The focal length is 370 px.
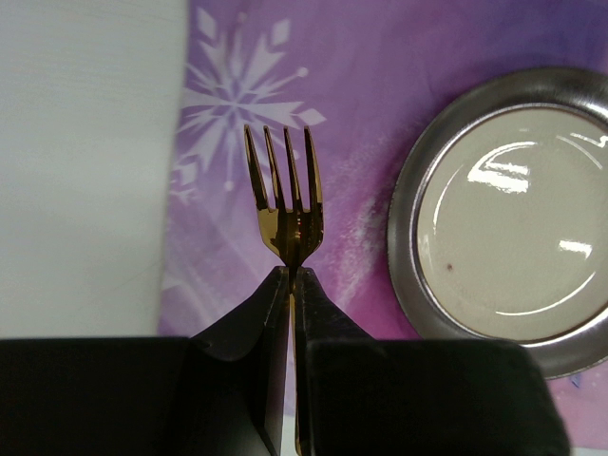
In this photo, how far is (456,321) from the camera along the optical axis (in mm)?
278

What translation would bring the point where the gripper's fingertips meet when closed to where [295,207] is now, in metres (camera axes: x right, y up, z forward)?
(0.002, 0.026, -0.014)

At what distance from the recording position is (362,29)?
0.256 m

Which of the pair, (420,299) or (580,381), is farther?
(580,381)

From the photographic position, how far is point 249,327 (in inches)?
3.36

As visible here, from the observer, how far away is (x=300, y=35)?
0.837ft

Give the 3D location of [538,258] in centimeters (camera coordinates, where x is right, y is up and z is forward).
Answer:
(17.8, -2.0, 28.4)

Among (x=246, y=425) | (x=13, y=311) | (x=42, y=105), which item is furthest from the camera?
(x=13, y=311)

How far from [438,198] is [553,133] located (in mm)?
94

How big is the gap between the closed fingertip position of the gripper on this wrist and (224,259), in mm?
137

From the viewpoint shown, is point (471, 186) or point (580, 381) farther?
point (580, 381)

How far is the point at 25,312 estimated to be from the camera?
0.281 meters

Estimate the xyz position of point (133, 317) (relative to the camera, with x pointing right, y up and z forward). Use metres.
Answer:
(-0.134, -0.065, 0.285)

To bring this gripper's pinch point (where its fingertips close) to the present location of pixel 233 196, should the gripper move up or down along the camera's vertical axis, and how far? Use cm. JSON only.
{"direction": "up", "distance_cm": 4.3}

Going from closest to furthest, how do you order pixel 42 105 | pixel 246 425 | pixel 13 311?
pixel 246 425
pixel 42 105
pixel 13 311

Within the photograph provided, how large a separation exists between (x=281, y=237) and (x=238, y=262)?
0.145m

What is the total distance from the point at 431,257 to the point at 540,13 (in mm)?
187

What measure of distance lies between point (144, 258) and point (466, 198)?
244mm

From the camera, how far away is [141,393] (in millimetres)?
31

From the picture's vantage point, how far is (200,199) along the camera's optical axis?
0.880 ft

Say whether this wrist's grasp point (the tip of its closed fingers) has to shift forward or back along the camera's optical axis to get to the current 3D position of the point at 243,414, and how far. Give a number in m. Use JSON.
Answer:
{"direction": "back", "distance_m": 0.091}

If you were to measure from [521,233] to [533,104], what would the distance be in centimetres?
9.3

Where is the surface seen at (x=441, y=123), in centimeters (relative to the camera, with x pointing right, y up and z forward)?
(9.0, 7.3, 24.6)

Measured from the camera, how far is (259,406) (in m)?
0.064

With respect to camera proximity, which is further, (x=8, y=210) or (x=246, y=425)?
(x=8, y=210)

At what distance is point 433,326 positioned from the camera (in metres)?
0.268

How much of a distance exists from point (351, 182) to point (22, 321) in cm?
27.2
